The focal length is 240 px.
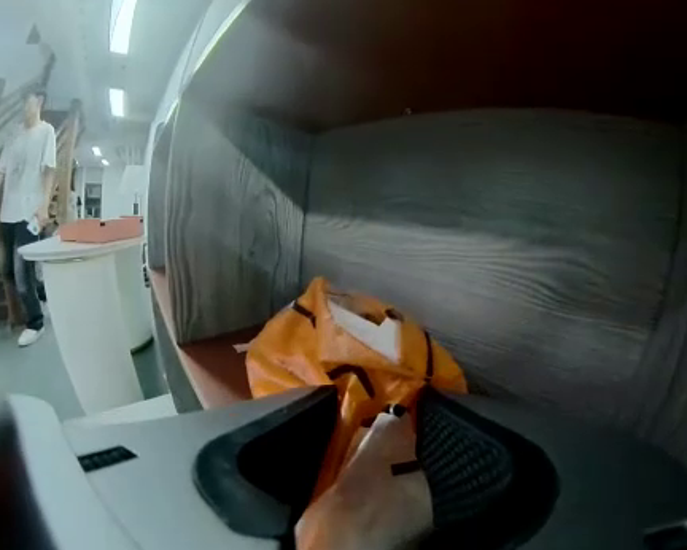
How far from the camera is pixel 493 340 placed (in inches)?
5.31

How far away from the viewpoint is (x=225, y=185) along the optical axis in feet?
0.637

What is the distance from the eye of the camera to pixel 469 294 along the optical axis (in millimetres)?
144

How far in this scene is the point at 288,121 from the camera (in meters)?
0.205

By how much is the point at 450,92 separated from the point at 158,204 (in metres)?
0.497

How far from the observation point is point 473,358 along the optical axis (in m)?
0.146

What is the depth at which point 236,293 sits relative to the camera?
0.229 metres

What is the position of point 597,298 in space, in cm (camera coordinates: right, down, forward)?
(13.7, 1.4, 8.9)

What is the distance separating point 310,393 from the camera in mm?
96

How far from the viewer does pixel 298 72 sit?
12.6cm

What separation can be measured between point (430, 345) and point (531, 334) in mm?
71

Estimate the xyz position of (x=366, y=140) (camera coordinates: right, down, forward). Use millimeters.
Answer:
(17, -116, 190)

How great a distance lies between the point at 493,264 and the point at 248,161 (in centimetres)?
21.6

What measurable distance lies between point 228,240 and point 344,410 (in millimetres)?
178

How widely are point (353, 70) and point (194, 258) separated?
0.608 ft

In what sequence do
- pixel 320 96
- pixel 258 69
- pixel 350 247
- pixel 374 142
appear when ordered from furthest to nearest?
pixel 350 247
pixel 374 142
pixel 320 96
pixel 258 69

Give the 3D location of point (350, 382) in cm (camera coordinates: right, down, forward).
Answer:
(0.2, 4.7, 10.0)

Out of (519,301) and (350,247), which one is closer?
(519,301)

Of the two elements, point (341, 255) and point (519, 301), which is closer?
point (519, 301)

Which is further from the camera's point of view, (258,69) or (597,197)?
(258,69)

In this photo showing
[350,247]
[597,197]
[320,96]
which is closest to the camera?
[597,197]

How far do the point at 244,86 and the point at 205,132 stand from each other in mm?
50

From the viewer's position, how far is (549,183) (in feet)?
0.332
